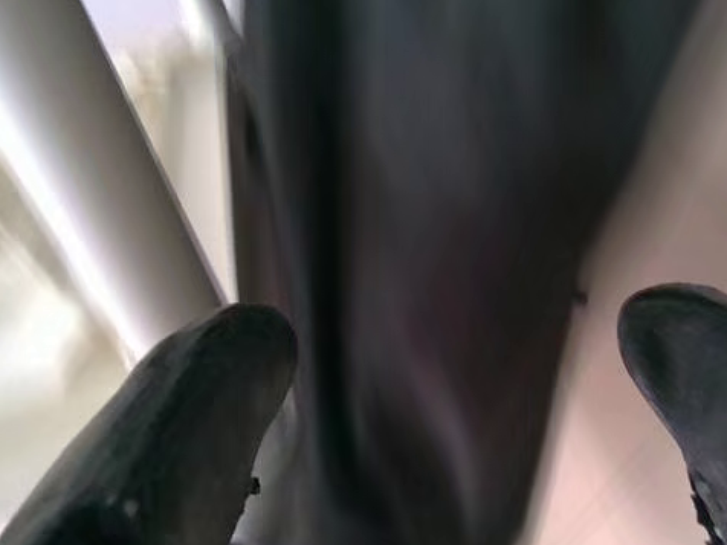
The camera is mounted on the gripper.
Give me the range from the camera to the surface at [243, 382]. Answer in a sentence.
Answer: It's roughly 8.3 cm from the lens.
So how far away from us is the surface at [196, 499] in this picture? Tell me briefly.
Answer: About 7.0 cm from the camera.
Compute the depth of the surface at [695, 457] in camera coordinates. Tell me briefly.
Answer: Maybe 8.3 cm.
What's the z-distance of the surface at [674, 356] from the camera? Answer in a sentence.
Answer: I'd estimate 8.3 cm.
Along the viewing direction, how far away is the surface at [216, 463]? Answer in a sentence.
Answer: That's 7.4 cm.
